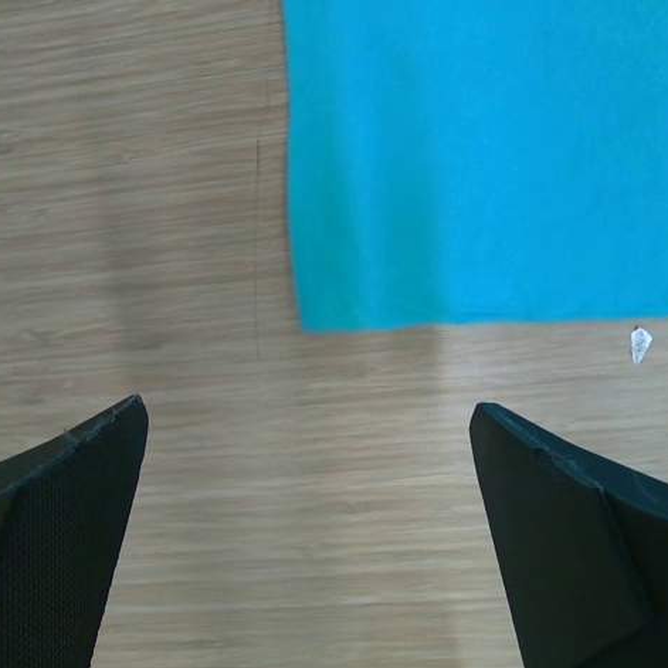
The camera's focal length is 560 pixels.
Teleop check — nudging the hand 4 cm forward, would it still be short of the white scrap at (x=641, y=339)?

yes

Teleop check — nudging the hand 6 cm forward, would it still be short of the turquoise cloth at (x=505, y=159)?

yes

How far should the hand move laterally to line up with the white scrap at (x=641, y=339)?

right: 5.8 in

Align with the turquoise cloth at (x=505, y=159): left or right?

right

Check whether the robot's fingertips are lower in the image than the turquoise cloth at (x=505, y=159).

yes

